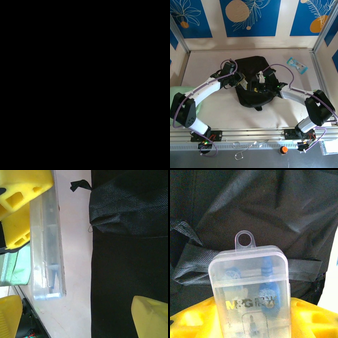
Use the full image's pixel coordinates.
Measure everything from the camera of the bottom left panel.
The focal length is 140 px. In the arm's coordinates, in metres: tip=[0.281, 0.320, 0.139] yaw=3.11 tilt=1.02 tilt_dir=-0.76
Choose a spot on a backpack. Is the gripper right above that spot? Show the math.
Backpack: pixel (140, 255)
Spot straight below the gripper: (140, 291)
Gap right in the image: about 0.003 m
Gap up in the image: about 0.038 m
Image right, in the arm's axes = (cos(yaw), sin(yaw)) = (cos(3.11), sin(3.11)) = (-1.000, 0.032)
Image up, in the arm's axes = (-sin(yaw), cos(yaw)) = (-0.032, -1.000)
Move = gap right * image right + gap up * image up = 0.003 * (-1.000, 0.032) + 0.038 * (-0.032, -1.000) = (-0.004, -0.038) m
Target = tip + move = (0.281, 0.320) + (-0.004, -0.038) = (0.277, 0.282) m
Distance to move = sqrt((-0.004)^2 + (-0.038)^2) = 0.038 m
Lined up (within 0.02 m)? 0.038 >= 0.02, so no
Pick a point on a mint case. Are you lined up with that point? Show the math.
Mint case: pixel (13, 269)
Spot straight below the gripper: (140, 291)
Gap right in the image: about -0.392 m
Gap up in the image: about 0.025 m
Image right, in the arm's axes = (cos(yaw), sin(yaw)) = (cos(3.11), sin(3.11)) = (-1.000, 0.032)
Image up, in the arm's axes = (-sin(yaw), cos(yaw)) = (-0.032, -1.000)
Move = gap right * image right + gap up * image up = -0.392 * (-1.000, 0.032) + 0.025 * (-0.032, -1.000) = (0.391, -0.038) m
Target = tip + move = (0.281, 0.320) + (0.391, -0.038) = (0.672, 0.282) m
Distance to move = sqrt(0.391^2 + (-0.038)^2) = 0.393 m
Lined up (within 0.02 m)? 0.393 >= 0.02, so no
